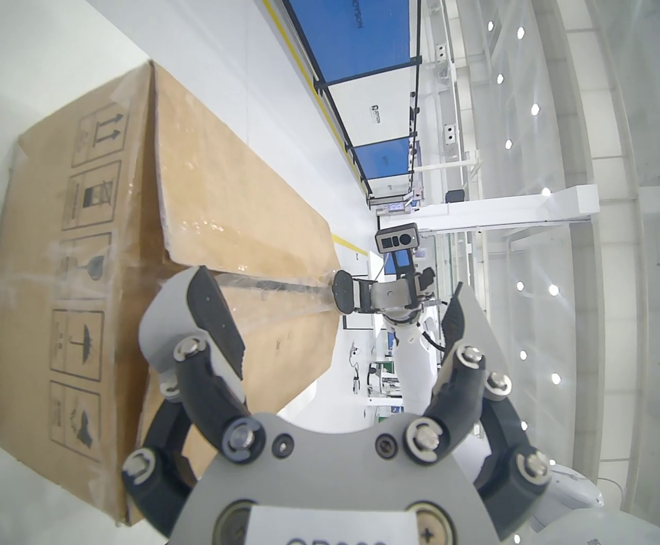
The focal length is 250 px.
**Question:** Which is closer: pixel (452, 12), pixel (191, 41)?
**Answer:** Pixel (191, 41).

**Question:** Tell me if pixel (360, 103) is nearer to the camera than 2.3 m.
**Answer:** No.

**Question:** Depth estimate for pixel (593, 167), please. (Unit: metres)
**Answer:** 4.20 m.

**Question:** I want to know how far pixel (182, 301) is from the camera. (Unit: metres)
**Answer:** 0.08 m.

